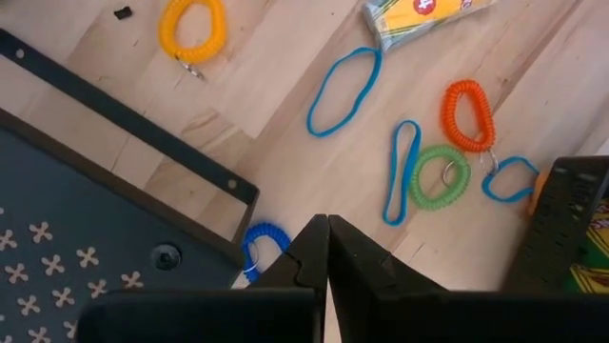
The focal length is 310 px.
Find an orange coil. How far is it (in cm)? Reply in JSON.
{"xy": [468, 87], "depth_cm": 23.3}
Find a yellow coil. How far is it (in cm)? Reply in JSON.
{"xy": [191, 55], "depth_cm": 21.3}
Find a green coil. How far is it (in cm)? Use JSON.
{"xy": [444, 151], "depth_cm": 24.0}
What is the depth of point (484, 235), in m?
0.255
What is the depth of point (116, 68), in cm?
21.8
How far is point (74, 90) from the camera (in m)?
0.217
